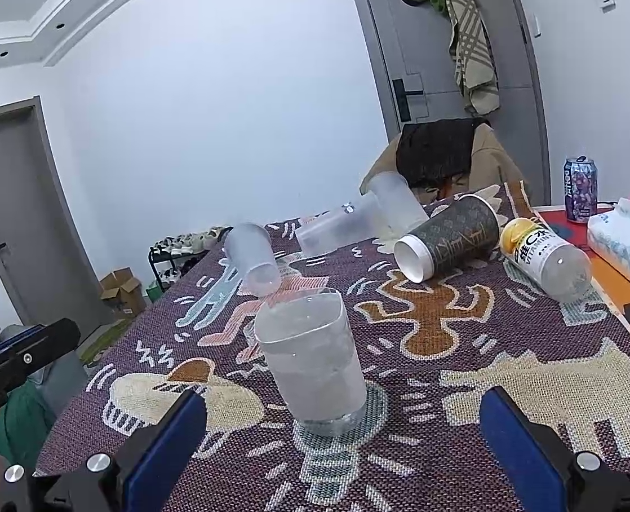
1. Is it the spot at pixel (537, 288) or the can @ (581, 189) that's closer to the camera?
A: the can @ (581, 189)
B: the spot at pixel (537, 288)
B: the spot at pixel (537, 288)
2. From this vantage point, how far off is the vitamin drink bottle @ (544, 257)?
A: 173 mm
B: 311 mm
B: 311 mm
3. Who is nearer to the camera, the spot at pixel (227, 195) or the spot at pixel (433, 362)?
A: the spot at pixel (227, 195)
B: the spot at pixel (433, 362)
B: the spot at pixel (433, 362)
